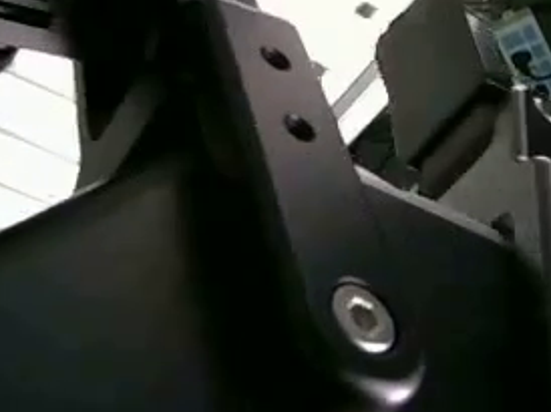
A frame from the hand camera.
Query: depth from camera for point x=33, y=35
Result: Close to 10.9 cm.
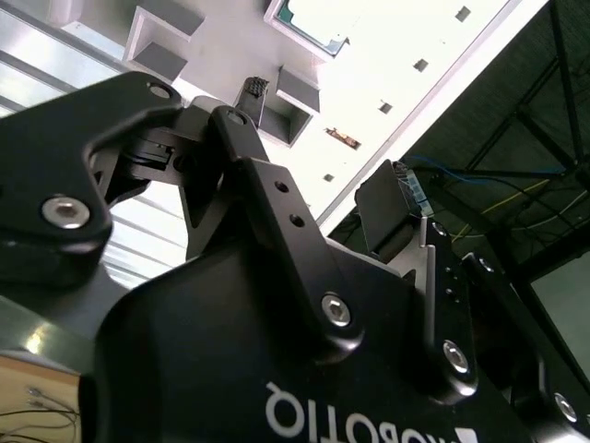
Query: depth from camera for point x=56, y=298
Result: Close to 6.1 cm.
